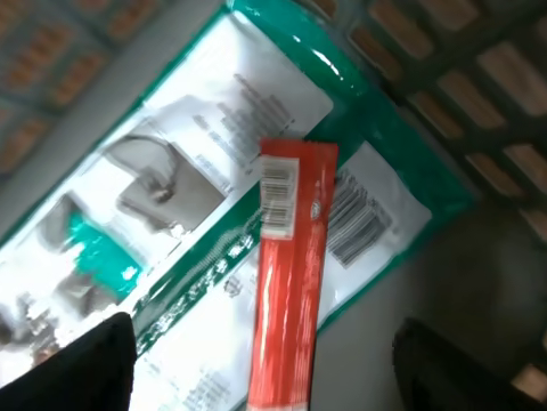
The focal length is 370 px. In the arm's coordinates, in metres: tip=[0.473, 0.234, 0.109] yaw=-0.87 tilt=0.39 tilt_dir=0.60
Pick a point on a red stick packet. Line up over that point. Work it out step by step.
Red stick packet: at (290, 274)
Spot straight below the gripper: (260, 274)
Error right in the picture ≈ 0.013 m
Error up in the picture ≈ 0.000 m
Picture right, in the arm's axes = (cos(yaw), sin(yaw)) = (cos(-0.87), sin(-0.87)) = (0.645, -0.764)
Picture up, in the arm's axes = (-sin(yaw), cos(yaw)) = (0.764, 0.645)
Move = error right × picture right + error up × picture up = 0.013 × (0.645, -0.764) + 0.000 × (0.764, 0.645) = (0.008, -0.010) m
New position = tip + move = (0.473, 0.234) + (0.008, -0.010) = (0.481, 0.224) m
Length of the move = √(0.008² + (-0.010)²) = 0.013 m
Lined up before the move (within 0.02 m)? 0.013 < 0.02, so yes
